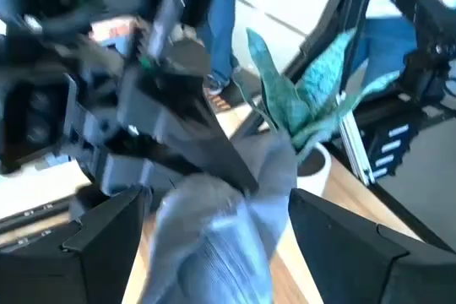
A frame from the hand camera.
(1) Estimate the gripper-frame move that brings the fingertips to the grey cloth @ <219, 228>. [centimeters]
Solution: 0.1 cm to the left / 1.6 cm down / 0.5 cm forward
